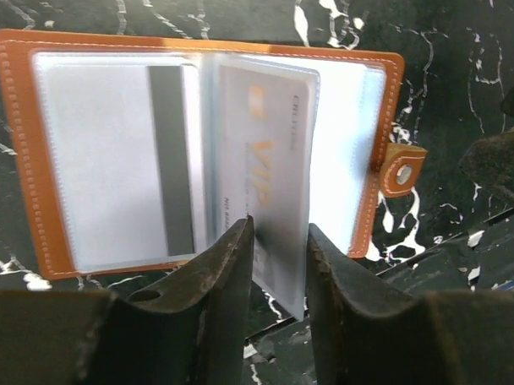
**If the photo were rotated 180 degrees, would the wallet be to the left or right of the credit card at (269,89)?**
right

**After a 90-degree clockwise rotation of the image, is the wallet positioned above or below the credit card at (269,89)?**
above

